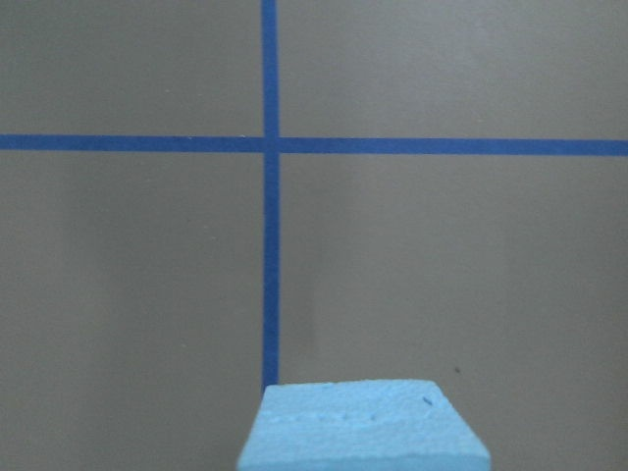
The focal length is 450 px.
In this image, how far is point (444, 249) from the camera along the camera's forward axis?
272mm

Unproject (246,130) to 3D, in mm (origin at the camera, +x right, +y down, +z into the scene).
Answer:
(-42, -64, 280)

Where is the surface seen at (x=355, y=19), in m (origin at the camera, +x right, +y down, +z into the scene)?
(0.026, -0.134, 0.283)

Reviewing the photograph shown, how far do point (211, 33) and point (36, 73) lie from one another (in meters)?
0.114

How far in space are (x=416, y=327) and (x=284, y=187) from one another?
11.5 cm

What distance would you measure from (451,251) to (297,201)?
0.097 metres

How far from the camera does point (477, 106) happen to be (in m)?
0.277

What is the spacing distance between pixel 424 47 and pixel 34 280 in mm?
280

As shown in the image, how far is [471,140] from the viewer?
0.904ft

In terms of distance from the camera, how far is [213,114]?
0.281 metres

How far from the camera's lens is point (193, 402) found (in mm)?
269

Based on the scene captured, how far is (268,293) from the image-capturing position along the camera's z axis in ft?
0.895

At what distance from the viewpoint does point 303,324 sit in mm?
271

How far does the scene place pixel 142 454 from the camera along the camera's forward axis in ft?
0.880

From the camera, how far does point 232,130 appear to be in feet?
0.919

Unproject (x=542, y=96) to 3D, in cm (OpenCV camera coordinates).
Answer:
(14.0, -8.4, 27.7)

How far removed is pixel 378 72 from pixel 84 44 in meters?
0.186

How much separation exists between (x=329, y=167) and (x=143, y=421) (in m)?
0.189
